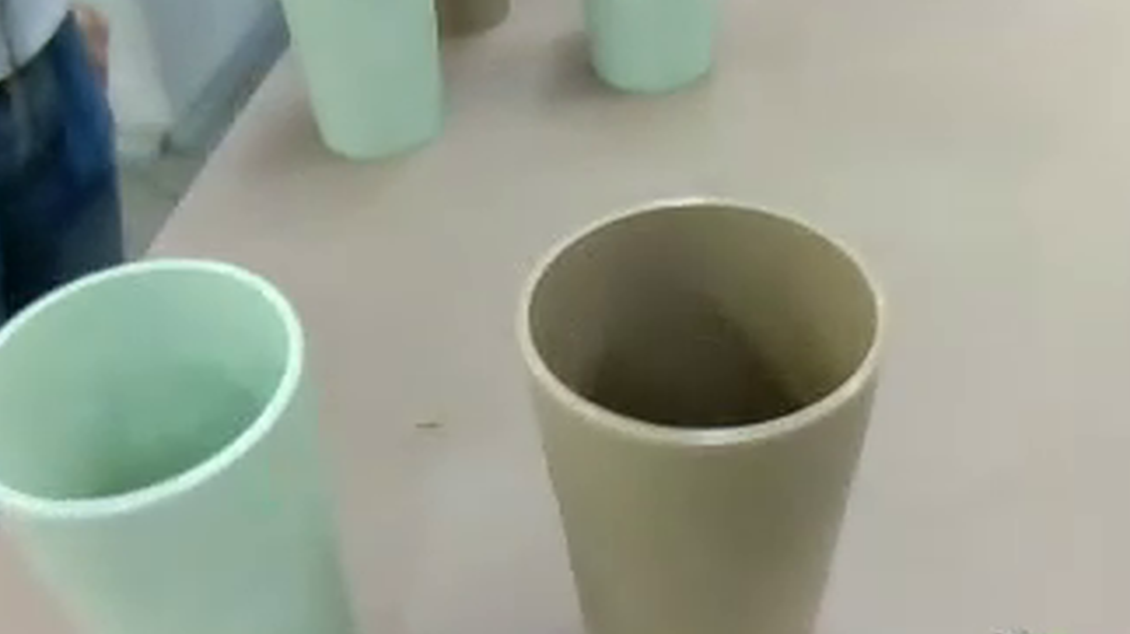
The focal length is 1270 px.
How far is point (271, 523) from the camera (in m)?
0.293
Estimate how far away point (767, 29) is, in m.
0.711
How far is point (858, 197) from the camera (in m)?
0.586
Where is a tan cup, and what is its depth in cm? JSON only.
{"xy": [704, 464], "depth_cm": 26.8}
